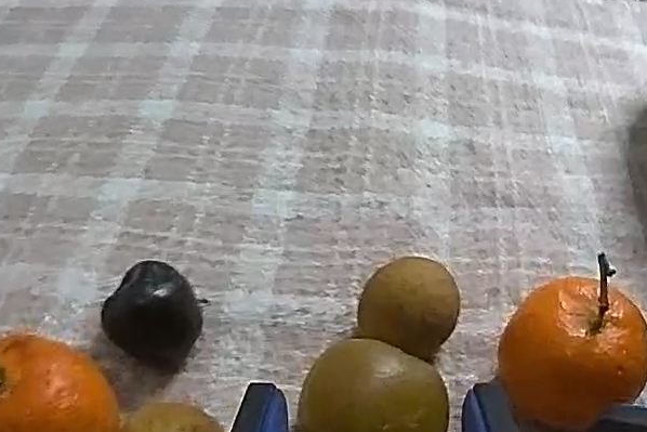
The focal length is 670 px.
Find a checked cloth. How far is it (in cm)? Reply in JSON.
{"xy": [195, 119], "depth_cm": 22.1}
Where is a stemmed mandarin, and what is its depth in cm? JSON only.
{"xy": [573, 352], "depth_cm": 14.1}
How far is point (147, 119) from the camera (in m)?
0.22
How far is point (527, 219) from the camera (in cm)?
20.6
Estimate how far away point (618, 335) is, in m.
0.14
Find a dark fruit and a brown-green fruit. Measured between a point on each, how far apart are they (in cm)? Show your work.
Dark fruit: at (152, 316), depth ≈ 15.2 cm
Brown-green fruit: at (373, 417), depth ≈ 13.4 cm
Gap across the image ≈ 5.6 cm
Depth gap = 15.2 - 13.4 = 1.8 cm
Distance = √(gap across the image² + depth gap²) = √(5.6² + 1.8²) = 5.9 cm
